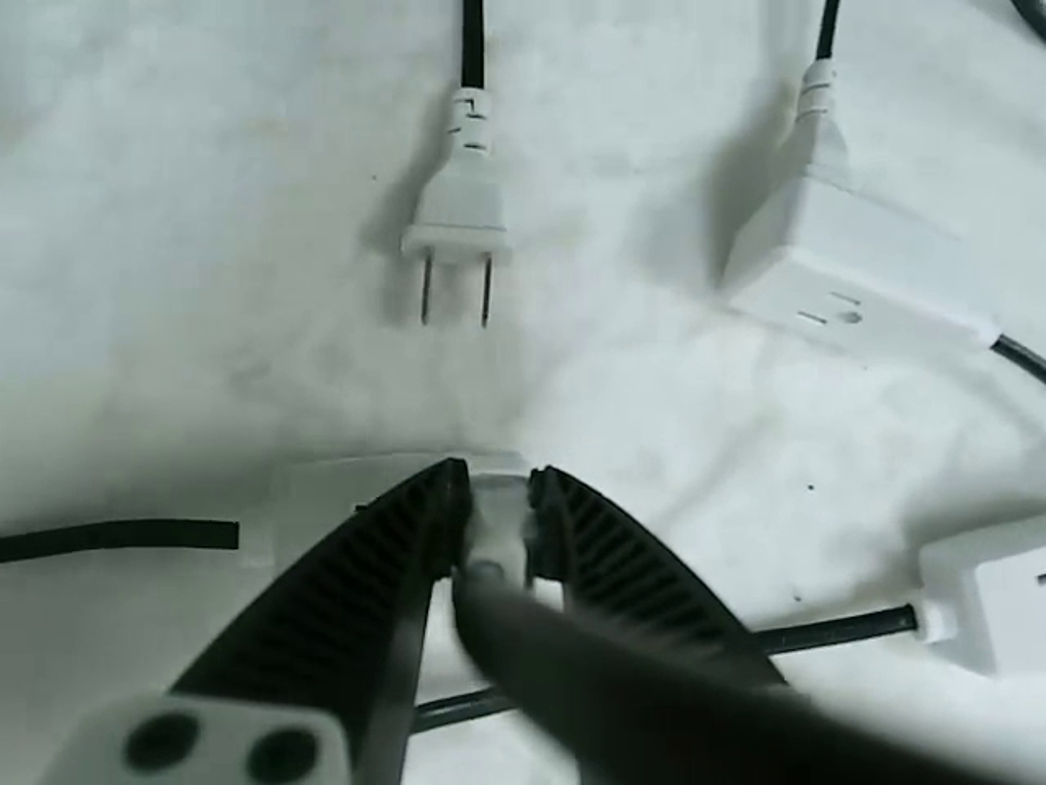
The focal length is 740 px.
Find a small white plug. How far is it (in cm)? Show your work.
Location: (460, 216)
Edge pixels: (417, 207), (502, 207)
Size in pixels = 502 - 417 = 85 px
Physical size: about 1.8 cm
Depth = focal length * physical size / size in pixels = 740 * 1.8 / 85 = 15.7 cm
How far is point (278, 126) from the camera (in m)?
0.164
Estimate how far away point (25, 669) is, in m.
0.146
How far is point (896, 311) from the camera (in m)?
0.152
